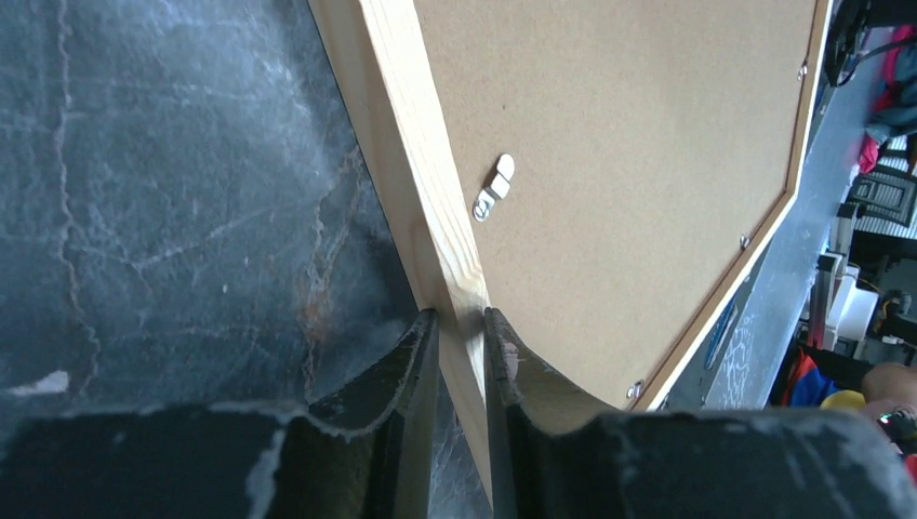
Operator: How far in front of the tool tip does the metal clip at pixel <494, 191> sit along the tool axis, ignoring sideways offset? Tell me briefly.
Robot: 3.8 cm or so.
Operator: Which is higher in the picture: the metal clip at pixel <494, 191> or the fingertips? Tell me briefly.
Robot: In the picture, the metal clip at pixel <494, 191> appears higher than the fingertips.
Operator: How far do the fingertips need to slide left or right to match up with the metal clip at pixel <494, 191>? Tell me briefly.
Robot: Looks like 1.2 cm to the right.
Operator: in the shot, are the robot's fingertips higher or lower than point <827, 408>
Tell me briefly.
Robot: The robot's fingertips are higher in the shot.
